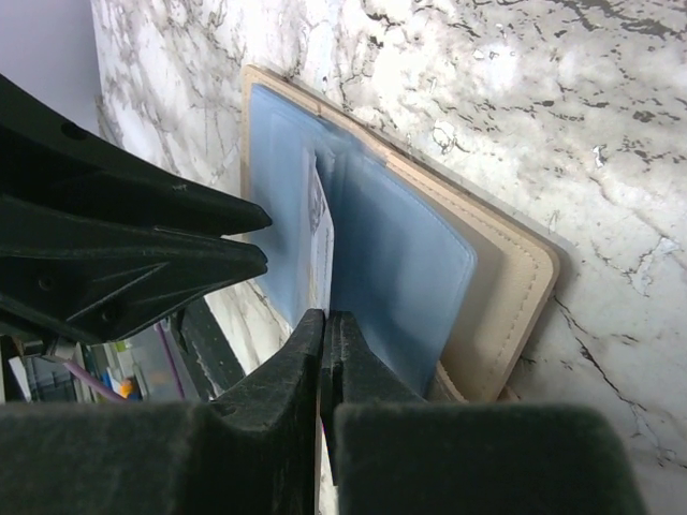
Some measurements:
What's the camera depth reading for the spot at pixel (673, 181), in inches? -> 3.1
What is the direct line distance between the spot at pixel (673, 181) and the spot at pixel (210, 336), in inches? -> 13.4
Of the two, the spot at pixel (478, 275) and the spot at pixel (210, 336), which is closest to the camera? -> spot at pixel (478, 275)
